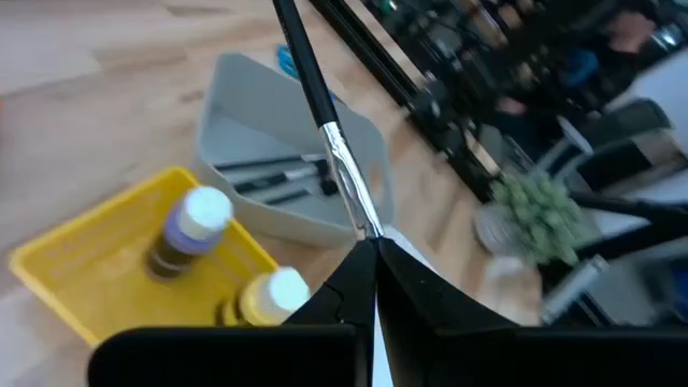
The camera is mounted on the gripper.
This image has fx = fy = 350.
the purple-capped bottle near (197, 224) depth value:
19.8 cm
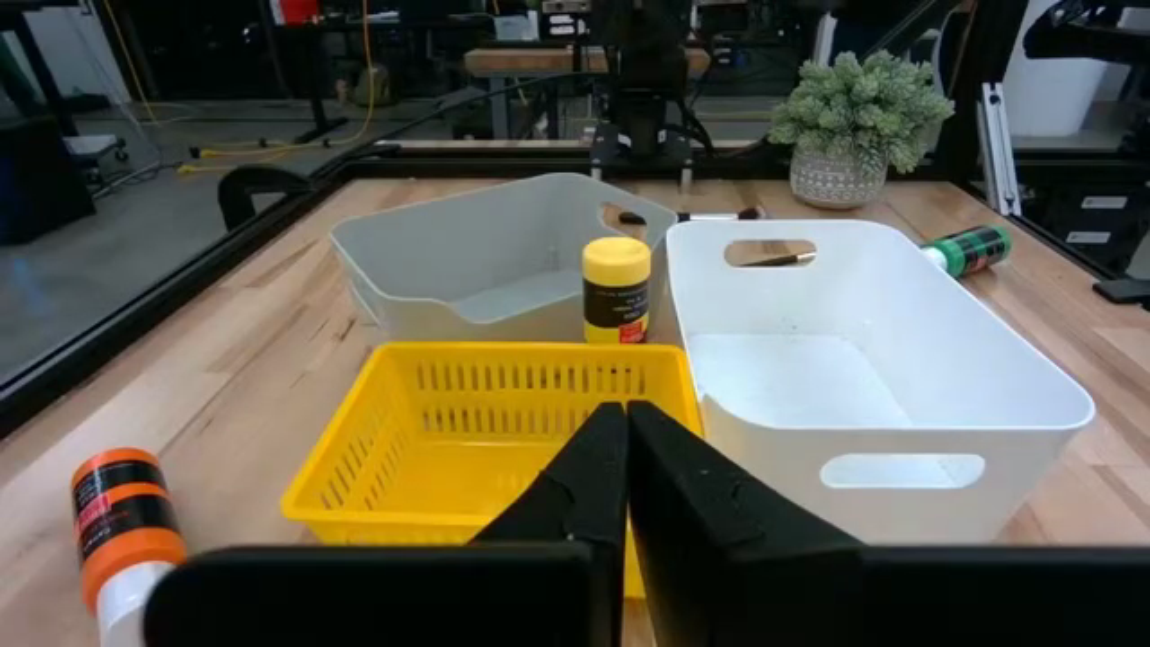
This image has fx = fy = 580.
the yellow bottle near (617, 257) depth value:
28.2 cm
